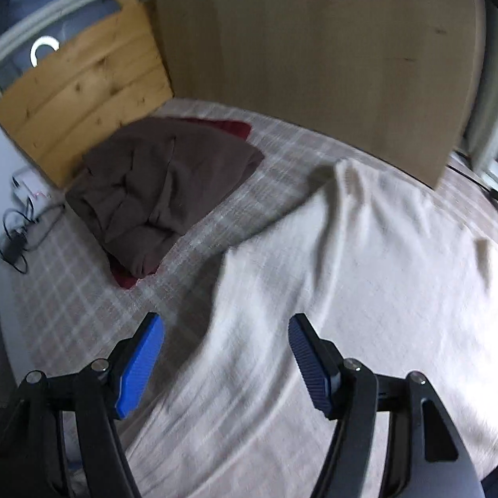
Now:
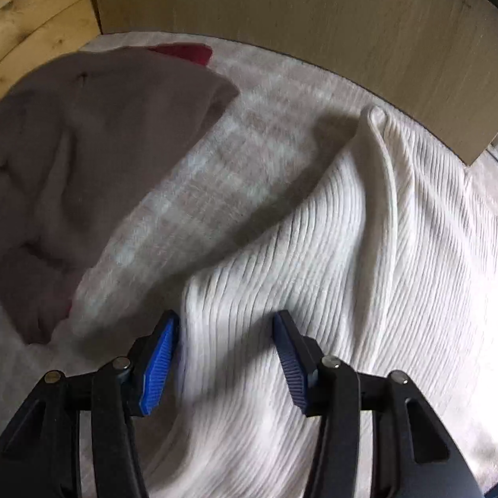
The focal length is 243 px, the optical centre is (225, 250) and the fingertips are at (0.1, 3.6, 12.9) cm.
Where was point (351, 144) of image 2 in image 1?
[327, 184]
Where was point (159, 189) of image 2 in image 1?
[217, 209]
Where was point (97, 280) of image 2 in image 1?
[177, 253]
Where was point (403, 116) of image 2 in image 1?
[377, 161]
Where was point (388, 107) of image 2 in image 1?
[360, 157]
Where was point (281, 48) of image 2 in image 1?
[297, 121]
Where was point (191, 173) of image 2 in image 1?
[236, 202]
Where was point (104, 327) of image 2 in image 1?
[177, 279]
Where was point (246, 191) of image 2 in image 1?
[264, 211]
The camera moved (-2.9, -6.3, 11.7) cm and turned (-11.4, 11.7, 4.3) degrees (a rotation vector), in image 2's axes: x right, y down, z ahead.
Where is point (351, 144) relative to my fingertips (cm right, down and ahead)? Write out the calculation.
In image 1: (327, 184)
Lens distortion: too large to triangulate
Depth ≈ 13.8 cm
Right of the camera ≈ 8.5 cm
Down from the camera ≈ -7.2 cm
From the fingertips = (right, down, depth) − fingertips = (8.5, -7.2, 13.8) − (0.1, 3.6, 12.9) = (8.4, -10.8, 0.9) cm
If I closed now, would that point be between the fingertips? no
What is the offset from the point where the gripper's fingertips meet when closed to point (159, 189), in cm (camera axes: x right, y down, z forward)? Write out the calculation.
In image 1: (217, 209)
Lens distortion: too large to triangulate
Depth ≈ 15.8 cm
Right of the camera ≈ -4.5 cm
Down from the camera ≈ -4.1 cm
From the fingertips = (right, down, depth) − fingertips = (-4.5, -4.1, 15.8) − (0.1, 3.6, 12.9) = (-4.6, -7.7, 2.9) cm
If I closed now, would that point be between the fingertips? no
